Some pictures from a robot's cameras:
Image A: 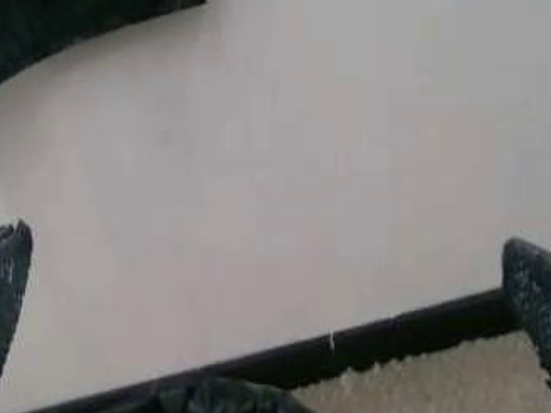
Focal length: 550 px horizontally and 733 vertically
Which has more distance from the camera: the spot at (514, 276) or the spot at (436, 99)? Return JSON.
{"answer": "spot at (436, 99)"}

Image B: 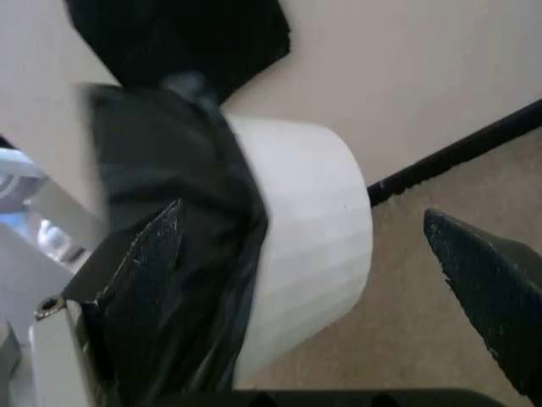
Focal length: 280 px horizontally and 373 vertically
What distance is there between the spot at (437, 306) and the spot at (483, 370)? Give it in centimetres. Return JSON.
{"answer_cm": 10.8}

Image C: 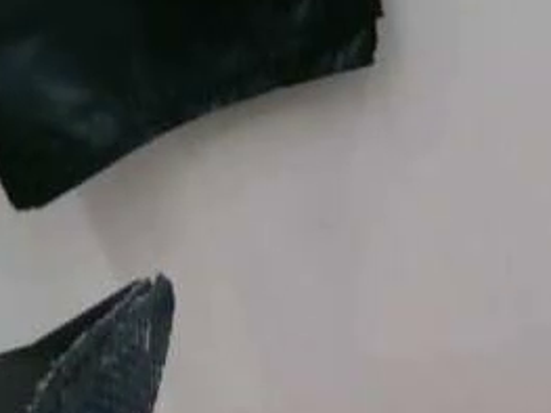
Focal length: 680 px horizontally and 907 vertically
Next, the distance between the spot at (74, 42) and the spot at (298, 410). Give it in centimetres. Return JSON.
{"answer_cm": 32.7}

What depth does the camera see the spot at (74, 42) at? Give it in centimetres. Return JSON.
{"answer_cm": 54.5}

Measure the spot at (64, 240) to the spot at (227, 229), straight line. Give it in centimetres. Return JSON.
{"answer_cm": 15.2}

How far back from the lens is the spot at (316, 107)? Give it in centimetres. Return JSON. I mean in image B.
{"answer_cm": 61.3}

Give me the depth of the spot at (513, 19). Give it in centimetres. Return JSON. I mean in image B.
{"answer_cm": 49.0}

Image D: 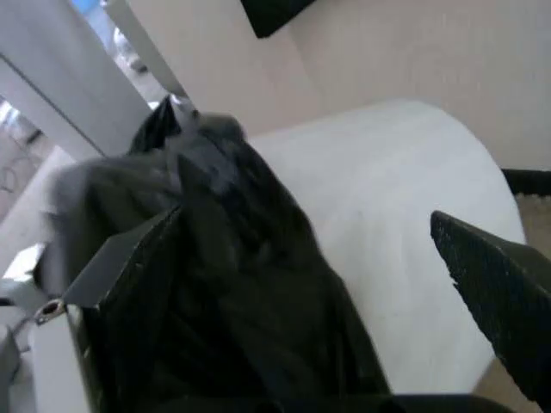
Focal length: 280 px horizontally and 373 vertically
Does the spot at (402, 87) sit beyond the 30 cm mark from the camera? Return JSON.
{"answer": true}

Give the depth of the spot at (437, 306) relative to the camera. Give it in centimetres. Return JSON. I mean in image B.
{"answer_cm": 54.8}

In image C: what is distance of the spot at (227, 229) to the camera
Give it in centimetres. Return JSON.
{"answer_cm": 62.7}

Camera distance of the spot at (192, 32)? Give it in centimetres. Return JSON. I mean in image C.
{"answer_cm": 55.5}

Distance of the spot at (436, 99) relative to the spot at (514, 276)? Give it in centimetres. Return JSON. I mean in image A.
{"answer_cm": 50.5}

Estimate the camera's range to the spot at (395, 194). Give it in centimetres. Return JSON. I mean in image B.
{"answer_cm": 72.6}

